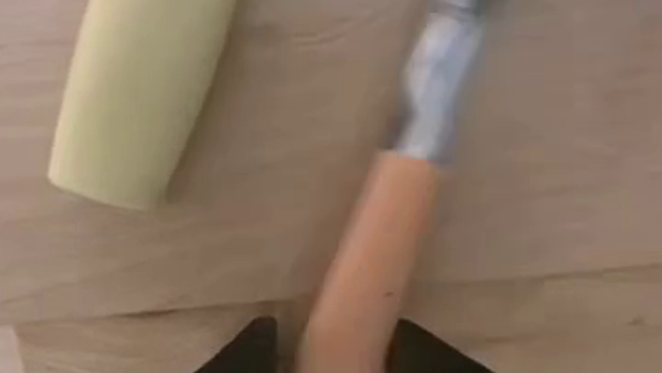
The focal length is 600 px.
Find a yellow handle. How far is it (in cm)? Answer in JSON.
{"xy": [148, 46], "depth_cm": 8.7}
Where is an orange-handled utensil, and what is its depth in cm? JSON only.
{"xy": [339, 304], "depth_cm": 9.5}
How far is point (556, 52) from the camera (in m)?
0.10
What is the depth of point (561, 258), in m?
0.11
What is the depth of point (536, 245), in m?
0.11
